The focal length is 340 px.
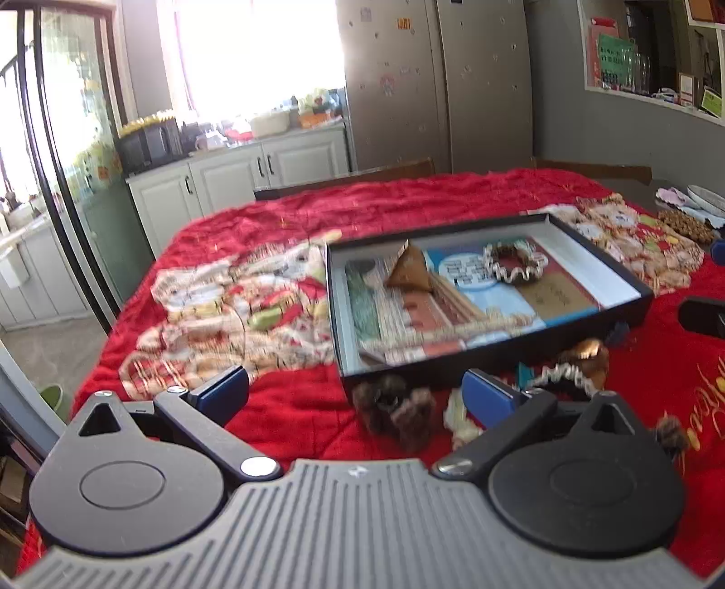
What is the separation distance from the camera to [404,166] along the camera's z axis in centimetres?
79.4

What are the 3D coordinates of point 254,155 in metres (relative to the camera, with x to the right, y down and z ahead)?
(-0.568, -0.721, 1.681)

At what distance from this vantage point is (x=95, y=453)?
0.050m

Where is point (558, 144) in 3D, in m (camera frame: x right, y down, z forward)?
(0.955, -0.685, 1.304)

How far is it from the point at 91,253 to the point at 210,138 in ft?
3.104

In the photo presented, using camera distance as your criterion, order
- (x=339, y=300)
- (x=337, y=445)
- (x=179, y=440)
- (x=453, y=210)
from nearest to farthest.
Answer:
(x=179, y=440), (x=337, y=445), (x=339, y=300), (x=453, y=210)

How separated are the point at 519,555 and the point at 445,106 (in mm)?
1577

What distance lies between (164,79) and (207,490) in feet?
8.112

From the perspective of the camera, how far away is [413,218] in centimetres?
52.9

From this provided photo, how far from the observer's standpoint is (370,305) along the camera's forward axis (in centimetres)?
34.6

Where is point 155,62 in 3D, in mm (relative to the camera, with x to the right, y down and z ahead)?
(-1351, -1496, 1558)

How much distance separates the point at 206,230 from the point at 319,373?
0.446 meters

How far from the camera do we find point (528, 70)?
1221 millimetres

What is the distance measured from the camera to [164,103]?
67.83 inches

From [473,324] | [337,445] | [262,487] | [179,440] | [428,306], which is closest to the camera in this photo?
[262,487]

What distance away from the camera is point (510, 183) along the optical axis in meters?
0.633

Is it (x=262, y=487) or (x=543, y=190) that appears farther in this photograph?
(x=543, y=190)

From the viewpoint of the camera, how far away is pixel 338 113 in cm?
172.6

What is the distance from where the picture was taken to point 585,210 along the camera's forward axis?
0.495m

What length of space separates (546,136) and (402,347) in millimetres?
1617

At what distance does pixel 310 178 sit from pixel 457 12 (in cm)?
117.0

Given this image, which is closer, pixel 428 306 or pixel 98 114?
pixel 428 306

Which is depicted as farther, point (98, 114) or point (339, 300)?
point (98, 114)
